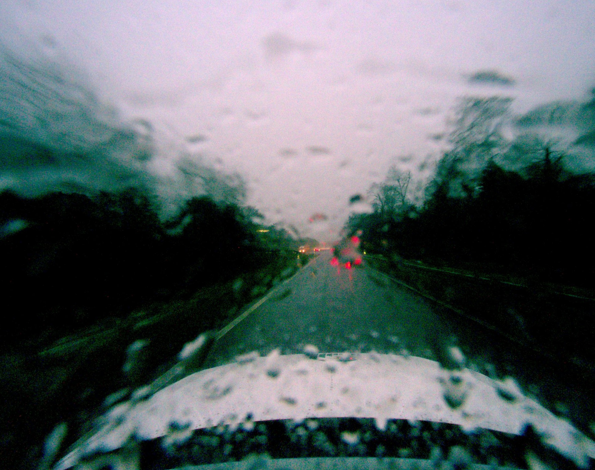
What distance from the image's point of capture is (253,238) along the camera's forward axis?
25027 mm

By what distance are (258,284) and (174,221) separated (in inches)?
233

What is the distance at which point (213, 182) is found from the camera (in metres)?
18.7

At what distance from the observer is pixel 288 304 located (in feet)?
25.5

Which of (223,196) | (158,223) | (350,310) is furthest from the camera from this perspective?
(223,196)

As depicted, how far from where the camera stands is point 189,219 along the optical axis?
57.5 feet

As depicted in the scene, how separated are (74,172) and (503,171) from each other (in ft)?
65.0

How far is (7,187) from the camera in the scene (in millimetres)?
8588

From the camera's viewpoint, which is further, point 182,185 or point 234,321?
point 182,185

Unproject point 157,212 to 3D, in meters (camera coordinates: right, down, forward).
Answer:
(-6.05, -0.95, 13.18)

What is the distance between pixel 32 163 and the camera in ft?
29.5

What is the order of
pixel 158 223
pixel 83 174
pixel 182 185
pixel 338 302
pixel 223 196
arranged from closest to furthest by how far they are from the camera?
pixel 338 302
pixel 83 174
pixel 158 223
pixel 182 185
pixel 223 196

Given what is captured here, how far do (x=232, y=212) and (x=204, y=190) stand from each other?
3.95m

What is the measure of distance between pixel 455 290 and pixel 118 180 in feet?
42.5

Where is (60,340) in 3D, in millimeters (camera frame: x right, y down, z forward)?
(-4349, 1957, 5683)

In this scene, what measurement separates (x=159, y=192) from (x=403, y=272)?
12782 mm

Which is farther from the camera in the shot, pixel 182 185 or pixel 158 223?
pixel 182 185

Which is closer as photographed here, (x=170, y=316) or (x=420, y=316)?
(x=420, y=316)

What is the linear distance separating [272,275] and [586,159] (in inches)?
627

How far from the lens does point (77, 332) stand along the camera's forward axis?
6.12 meters

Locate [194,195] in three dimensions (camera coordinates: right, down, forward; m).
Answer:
(-6.00, -2.27, 17.62)

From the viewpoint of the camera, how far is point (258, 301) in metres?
8.20

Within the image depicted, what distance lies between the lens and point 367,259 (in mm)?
29405
